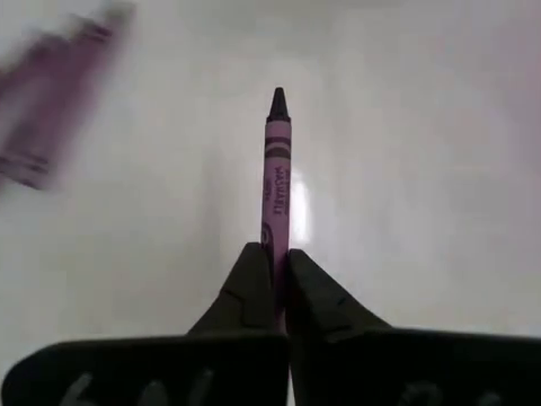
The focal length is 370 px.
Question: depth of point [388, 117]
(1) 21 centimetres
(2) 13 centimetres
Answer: (1)

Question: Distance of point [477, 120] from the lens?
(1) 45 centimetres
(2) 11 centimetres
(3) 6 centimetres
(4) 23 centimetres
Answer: (4)

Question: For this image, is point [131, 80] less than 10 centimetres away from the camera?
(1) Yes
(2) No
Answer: (2)

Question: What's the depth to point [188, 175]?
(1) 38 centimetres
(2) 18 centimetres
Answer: (2)

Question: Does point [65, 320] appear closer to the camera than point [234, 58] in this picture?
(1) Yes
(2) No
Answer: (1)

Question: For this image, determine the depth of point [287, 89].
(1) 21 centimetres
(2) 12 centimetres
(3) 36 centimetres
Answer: (1)

